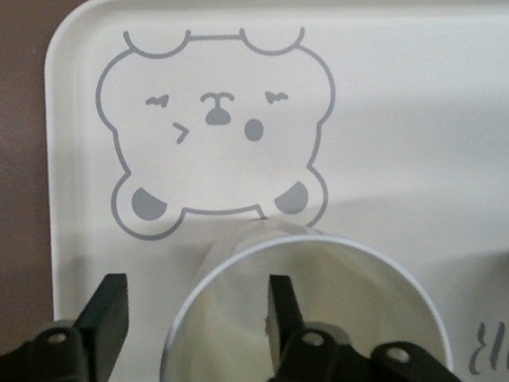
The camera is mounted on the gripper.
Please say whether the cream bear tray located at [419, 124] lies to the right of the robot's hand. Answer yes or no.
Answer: Yes.
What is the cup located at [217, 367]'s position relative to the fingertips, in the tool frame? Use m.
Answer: 0.007 right; 0.026 down; 0.010 forward
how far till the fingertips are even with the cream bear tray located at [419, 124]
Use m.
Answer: 0.046
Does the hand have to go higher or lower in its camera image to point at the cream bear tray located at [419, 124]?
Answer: up
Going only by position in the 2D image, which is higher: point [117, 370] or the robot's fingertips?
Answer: The robot's fingertips.
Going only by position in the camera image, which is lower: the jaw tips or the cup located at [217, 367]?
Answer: The cup located at [217, 367].
